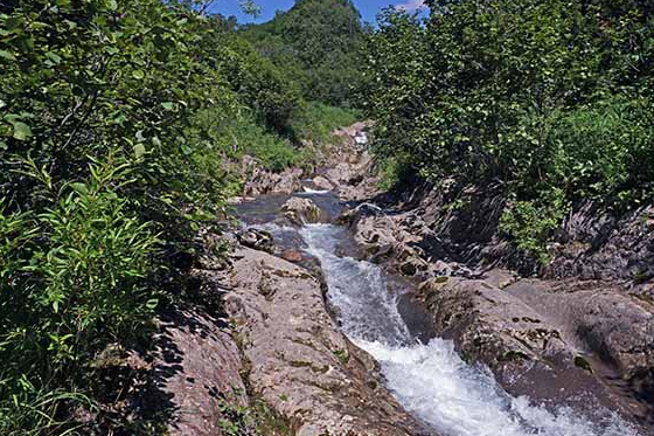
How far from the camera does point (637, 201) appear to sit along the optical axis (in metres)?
7.36

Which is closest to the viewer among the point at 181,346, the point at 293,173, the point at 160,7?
the point at 160,7

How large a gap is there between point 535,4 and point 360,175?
14.4 meters

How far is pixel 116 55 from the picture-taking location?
2943 millimetres

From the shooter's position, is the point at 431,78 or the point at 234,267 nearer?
the point at 234,267

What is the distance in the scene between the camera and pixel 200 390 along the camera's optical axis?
4155mm

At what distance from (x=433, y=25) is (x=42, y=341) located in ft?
49.0

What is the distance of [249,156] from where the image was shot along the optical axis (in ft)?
78.6

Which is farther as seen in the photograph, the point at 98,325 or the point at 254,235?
the point at 254,235

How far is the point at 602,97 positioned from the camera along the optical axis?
1015 centimetres

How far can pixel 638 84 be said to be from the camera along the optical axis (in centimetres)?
954

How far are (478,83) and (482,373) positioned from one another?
7.47 meters

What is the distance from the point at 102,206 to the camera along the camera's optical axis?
2609mm

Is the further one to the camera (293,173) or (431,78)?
(293,173)

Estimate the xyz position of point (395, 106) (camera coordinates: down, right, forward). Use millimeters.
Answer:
(-3636, 2250, 14568)

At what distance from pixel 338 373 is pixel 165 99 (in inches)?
144

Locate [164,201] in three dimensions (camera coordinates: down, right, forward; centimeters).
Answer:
(-13, -130, 364)

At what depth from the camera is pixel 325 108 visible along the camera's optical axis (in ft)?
146

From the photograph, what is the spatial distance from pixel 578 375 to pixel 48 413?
21.0 feet

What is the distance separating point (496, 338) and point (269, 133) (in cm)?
2389

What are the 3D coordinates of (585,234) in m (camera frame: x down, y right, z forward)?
(0.31, 4.92, 8.26)

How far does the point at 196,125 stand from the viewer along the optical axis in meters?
4.13

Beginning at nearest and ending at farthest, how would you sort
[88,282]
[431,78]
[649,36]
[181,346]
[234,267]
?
[88,282] < [181,346] < [234,267] < [649,36] < [431,78]
